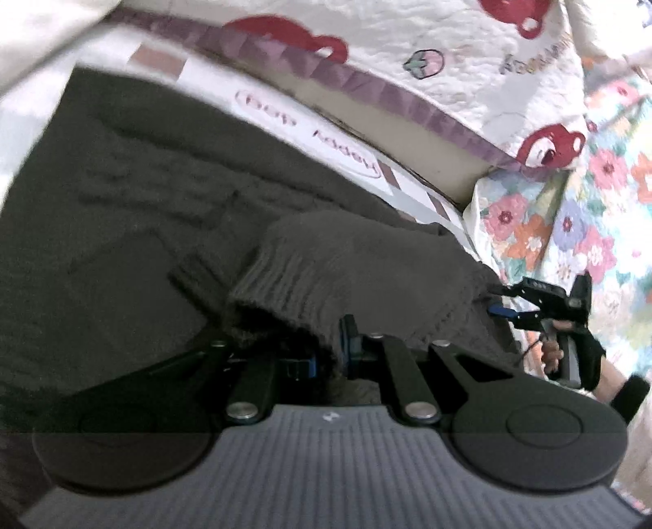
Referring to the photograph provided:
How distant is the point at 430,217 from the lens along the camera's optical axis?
58.3 cm

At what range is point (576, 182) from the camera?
68.9 cm

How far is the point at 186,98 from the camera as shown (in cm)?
22.4

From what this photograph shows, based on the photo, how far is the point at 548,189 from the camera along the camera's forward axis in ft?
2.435

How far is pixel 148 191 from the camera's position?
0.592ft

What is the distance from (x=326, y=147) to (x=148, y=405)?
16.52 inches

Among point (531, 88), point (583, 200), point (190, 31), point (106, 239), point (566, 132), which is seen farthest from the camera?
point (583, 200)

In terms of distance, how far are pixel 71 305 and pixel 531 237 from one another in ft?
3.371

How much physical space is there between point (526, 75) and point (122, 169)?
2.392 ft

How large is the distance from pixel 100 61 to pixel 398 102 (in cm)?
48.0

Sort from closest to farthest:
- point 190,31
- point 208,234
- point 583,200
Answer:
point 208,234
point 190,31
point 583,200

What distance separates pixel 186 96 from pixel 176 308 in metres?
0.187

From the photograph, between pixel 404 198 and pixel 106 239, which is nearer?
pixel 106 239

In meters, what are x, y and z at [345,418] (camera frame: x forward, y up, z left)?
(0.058, -0.036, -0.004)

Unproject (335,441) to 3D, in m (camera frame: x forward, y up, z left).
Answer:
(0.051, -0.037, -0.001)

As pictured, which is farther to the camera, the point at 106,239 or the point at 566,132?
the point at 566,132

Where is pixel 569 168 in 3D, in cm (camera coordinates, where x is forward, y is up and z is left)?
(65.1, 24.0, -69.5)

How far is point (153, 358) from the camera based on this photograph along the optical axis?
0.132 meters

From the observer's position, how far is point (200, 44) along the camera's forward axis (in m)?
0.343

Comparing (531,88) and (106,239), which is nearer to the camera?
(106,239)

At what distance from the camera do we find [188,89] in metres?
0.284

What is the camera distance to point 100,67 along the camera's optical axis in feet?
0.666

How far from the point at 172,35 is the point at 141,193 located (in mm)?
322
